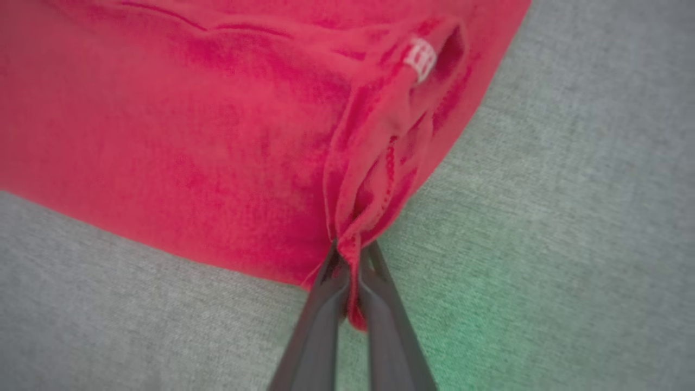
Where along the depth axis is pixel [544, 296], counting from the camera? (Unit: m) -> 0.093 m
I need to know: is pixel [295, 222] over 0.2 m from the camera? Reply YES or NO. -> NO
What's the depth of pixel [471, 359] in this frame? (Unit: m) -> 0.095 m
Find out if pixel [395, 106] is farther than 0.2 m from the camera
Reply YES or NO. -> NO
